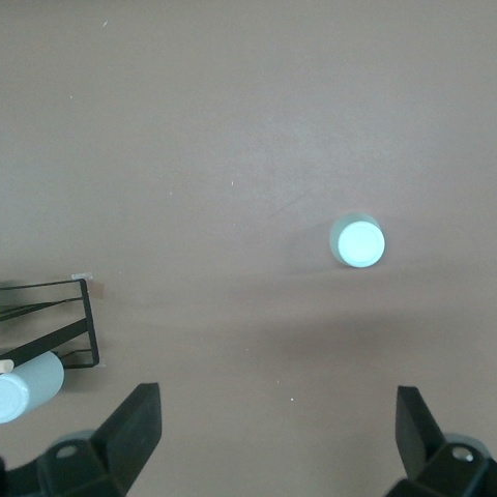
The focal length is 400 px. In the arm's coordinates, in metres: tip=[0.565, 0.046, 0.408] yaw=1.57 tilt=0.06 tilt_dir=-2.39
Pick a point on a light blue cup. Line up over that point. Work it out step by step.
Light blue cup: at (6, 396)
Where the gripper would land: (311, 272)
Error right in the picture ~ -0.338 m
Error up in the picture ~ -0.118 m
Picture right, in the arm's axes = (cos(yaw), sin(yaw)) = (cos(1.57), sin(1.57)) = (0.001, 1.000)
Picture up, in the arm's axes = (-sin(yaw), cos(yaw)) = (-1.000, 0.001)
Move = error right * picture right + error up * picture up = -0.338 * (0.001, 1.000) + (-0.118) * (-1.000, 0.001) = (0.118, -0.338) m
Target = tip + move = (0.565, 0.046) + (0.118, -0.338) = (0.683, -0.292) m
Length of the move = sqrt(0.118**2 + (-0.338)**2) = 0.358 m
Lined up to begin with (within 0.02 m)? 0.358 >= 0.02, so no
